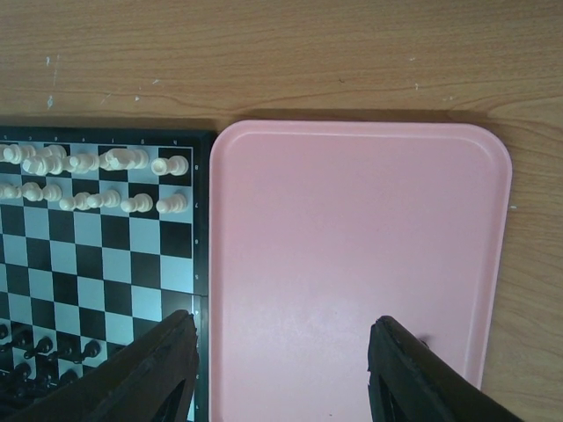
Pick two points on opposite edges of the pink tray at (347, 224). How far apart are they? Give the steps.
Physical size ≈ 22.2 cm
Edge pixels: (211, 271), (496, 272)
Size in the image = sqrt((496 - 211)^2 + (272 - 271)^2) = 285 px
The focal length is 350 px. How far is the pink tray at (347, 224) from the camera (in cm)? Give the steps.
Distance from the camera = focal length * physical size / size in the image = 350 * 22.2 / 285 = 27.3 cm
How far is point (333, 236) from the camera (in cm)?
27.7
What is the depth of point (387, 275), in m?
0.270
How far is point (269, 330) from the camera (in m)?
0.304
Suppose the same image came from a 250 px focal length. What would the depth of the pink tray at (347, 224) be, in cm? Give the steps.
Distance from the camera = focal length * physical size / size in the image = 250 * 22.2 / 285 = 19.5 cm
